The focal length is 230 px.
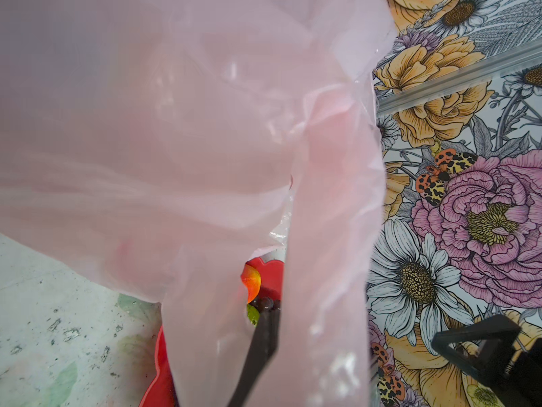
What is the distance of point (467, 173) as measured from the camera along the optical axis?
60.6 cm

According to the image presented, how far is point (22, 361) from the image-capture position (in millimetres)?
191

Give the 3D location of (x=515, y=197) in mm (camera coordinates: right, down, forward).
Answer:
(585, -14, 542)

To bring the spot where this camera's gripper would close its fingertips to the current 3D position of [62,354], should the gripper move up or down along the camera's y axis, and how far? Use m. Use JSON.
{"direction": "down", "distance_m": 0.078}

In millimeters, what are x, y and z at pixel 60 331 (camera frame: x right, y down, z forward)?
(-188, 106, 208)

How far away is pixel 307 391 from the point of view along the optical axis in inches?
2.70

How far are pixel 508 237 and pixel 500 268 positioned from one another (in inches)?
2.80

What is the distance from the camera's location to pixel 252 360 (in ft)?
0.230

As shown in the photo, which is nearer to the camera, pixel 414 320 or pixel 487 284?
pixel 487 284

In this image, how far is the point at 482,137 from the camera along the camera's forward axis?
0.591m

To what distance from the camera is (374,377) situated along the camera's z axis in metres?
0.715

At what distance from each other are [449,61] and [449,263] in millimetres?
496

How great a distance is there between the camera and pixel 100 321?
228mm

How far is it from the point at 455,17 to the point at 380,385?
908 mm

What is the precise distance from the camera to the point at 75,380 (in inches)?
8.37

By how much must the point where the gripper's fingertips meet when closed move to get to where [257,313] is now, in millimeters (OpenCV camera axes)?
(-19, 89, 214)

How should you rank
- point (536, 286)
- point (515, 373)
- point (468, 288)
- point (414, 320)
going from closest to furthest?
point (515, 373)
point (536, 286)
point (468, 288)
point (414, 320)

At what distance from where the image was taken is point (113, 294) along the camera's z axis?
0.238 metres

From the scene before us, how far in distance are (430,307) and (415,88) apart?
59.7 centimetres

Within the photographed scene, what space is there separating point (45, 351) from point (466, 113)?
0.911 m

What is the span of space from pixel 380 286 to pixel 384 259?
0.262 ft

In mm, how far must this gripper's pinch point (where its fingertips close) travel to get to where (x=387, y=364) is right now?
801

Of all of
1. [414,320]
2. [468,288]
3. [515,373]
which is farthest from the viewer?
[414,320]

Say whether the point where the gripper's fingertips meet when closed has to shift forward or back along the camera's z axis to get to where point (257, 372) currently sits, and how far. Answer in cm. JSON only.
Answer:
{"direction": "back", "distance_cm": 3.0}

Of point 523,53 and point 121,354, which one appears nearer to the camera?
point 121,354

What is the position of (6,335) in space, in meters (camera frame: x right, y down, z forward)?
(-0.210, 0.098, 0.186)

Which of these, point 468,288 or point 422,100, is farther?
point 422,100
